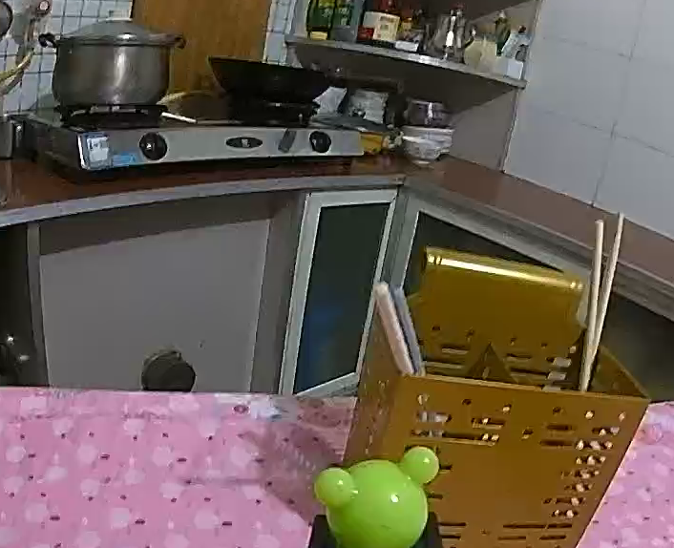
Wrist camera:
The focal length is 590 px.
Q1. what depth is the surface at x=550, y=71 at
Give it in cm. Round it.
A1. 174 cm

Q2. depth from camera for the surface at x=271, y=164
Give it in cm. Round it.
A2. 126 cm

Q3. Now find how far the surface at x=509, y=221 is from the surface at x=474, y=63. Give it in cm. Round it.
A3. 69 cm

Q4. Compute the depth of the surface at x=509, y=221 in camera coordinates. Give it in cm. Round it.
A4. 128 cm

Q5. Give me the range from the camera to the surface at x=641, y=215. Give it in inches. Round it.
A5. 63 in

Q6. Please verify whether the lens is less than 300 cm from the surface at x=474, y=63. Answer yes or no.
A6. yes

